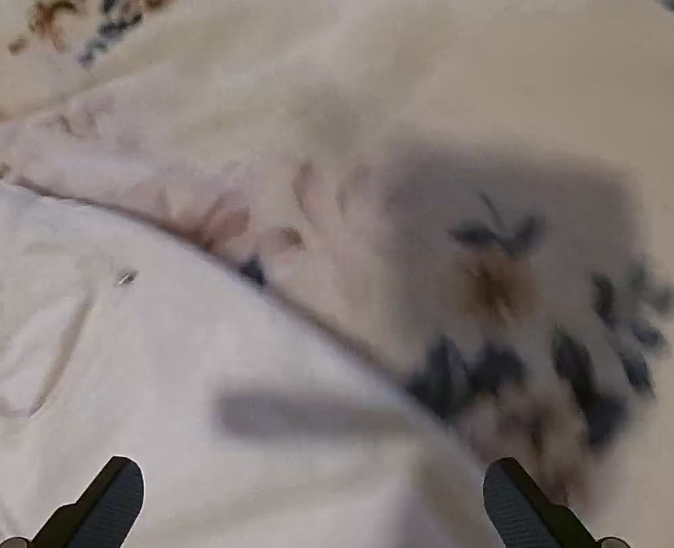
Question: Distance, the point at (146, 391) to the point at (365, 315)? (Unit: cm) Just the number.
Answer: 9.7

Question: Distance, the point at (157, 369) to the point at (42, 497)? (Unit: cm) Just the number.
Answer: 11.5

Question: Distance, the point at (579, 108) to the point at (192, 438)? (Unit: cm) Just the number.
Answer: 20.9

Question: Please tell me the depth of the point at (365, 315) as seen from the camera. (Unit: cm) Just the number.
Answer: 15.1

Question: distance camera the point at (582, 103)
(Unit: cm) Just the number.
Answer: 13.9

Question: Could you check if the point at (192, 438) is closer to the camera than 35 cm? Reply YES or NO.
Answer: YES

